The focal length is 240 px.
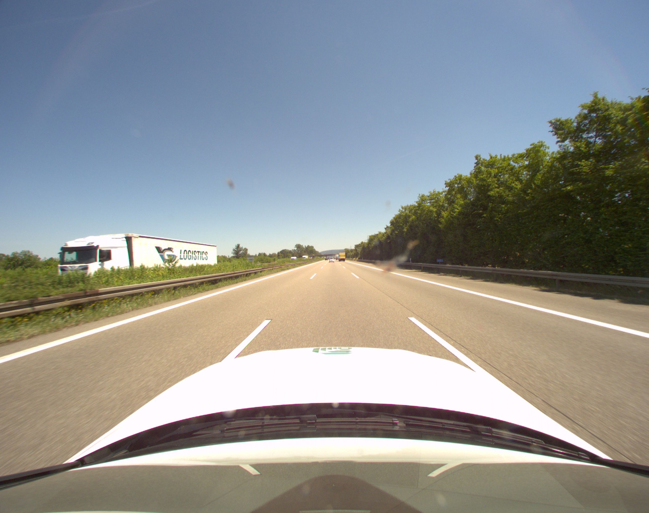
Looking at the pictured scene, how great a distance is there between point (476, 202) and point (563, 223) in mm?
8650

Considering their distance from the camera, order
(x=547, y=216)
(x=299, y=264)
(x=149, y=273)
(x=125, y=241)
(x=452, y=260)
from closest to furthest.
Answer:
(x=149, y=273) → (x=547, y=216) → (x=125, y=241) → (x=452, y=260) → (x=299, y=264)

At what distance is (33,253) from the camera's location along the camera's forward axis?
2976cm

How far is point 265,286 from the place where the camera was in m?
13.2

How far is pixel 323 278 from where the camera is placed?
1767cm

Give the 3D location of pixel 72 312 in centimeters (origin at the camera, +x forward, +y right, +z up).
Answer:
(616, -651, -144)

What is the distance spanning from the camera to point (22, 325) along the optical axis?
506 cm

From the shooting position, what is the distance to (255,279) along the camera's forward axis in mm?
18564

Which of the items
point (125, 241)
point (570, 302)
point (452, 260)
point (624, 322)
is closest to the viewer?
point (624, 322)

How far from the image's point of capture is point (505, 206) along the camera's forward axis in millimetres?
17278

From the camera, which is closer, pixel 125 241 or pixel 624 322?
pixel 624 322

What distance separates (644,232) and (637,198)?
1466 mm

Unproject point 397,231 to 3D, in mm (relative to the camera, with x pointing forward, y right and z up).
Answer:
(43763, 12288, 4142)

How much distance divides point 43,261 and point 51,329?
38.5 m

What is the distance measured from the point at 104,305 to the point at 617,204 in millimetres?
19729

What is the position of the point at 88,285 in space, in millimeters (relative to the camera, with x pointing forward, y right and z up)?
(7933, -7877, -970)

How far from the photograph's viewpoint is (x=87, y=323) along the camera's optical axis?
19.8 feet

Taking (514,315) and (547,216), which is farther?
(547,216)

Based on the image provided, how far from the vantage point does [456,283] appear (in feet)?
42.9

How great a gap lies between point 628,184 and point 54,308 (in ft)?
66.0

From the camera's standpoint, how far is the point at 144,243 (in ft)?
65.1

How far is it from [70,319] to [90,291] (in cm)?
111

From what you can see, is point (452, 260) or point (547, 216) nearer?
point (547, 216)
